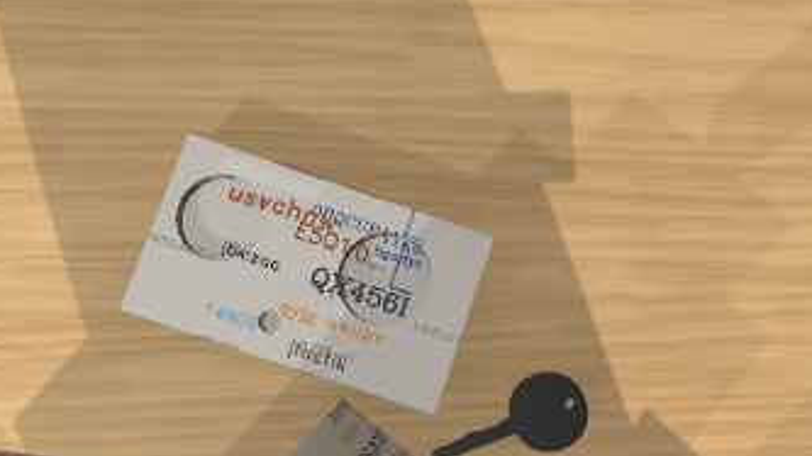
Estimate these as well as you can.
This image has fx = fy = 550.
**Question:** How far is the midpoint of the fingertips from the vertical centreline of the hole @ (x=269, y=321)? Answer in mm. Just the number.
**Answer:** 73

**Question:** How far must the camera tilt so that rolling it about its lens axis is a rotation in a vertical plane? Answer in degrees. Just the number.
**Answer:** 80

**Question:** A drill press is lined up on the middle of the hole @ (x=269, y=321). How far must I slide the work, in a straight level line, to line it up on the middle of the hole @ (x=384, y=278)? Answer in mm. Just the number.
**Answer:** 41

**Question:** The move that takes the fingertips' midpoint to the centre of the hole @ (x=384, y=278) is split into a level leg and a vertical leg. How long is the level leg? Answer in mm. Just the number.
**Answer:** 62

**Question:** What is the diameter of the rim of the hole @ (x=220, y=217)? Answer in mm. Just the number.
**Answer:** 30

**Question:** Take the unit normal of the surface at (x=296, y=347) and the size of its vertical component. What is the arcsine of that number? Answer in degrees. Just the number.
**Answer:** 90

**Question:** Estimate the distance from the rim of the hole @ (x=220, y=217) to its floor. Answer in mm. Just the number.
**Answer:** 5

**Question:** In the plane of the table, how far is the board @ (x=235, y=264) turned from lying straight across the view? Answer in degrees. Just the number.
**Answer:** 19

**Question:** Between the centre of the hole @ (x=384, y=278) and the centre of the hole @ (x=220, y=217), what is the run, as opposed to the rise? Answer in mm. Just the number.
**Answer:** 59

